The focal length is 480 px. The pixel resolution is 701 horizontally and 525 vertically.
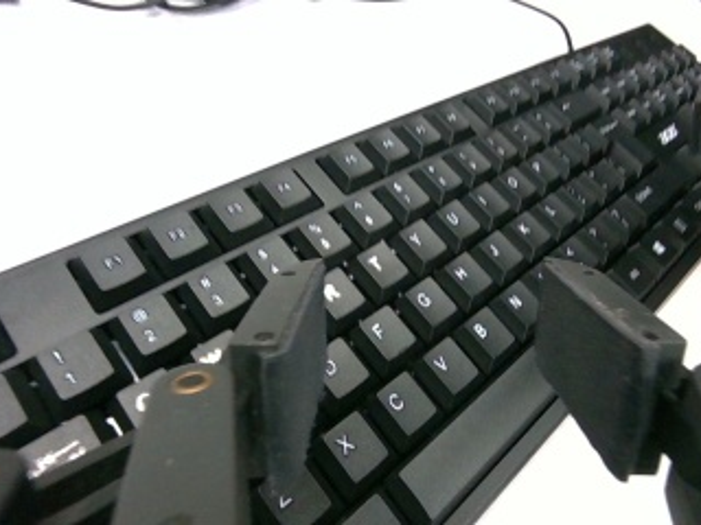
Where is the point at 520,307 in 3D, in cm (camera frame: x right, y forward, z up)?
(5.8, 15.8, -1.5)

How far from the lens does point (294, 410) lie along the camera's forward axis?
0.257 feet

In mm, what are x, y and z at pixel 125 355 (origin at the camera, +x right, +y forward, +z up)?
(-58, 129, -24)

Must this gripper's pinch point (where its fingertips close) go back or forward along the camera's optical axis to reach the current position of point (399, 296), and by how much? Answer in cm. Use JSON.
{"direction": "forward", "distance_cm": 4.0}

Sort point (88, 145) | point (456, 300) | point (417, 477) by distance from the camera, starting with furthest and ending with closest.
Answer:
point (88, 145) > point (456, 300) > point (417, 477)

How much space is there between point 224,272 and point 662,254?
0.173 m

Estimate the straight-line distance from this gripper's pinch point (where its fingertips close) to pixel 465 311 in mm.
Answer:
48

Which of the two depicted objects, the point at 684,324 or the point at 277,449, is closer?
the point at 277,449

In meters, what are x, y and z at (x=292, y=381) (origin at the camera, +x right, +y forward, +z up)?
(-0.009, 0.075, -0.019)

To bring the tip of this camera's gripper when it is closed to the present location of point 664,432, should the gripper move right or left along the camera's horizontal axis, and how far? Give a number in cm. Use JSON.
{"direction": "right", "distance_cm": 2.8}

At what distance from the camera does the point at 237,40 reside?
23.9 centimetres

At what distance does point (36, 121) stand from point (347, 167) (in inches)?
4.61

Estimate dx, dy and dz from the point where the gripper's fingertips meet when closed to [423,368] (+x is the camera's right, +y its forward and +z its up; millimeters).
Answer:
(2, 28, -24)

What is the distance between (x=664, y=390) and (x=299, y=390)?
2.25 inches

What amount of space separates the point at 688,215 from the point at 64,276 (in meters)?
0.245

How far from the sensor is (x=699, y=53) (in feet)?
1.134

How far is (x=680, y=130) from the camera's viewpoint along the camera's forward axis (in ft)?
0.824

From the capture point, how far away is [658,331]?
0.069 metres

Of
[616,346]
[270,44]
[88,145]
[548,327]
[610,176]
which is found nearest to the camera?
[616,346]

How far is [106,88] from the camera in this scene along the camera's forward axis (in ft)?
0.666

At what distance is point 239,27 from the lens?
0.804ft

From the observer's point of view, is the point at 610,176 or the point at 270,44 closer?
the point at 610,176

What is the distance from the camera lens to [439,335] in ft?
0.489

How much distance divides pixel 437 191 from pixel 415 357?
0.219 feet

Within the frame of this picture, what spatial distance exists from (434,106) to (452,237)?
0.243 feet

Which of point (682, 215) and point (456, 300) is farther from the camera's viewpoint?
point (682, 215)

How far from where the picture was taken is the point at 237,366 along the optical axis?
0.235ft
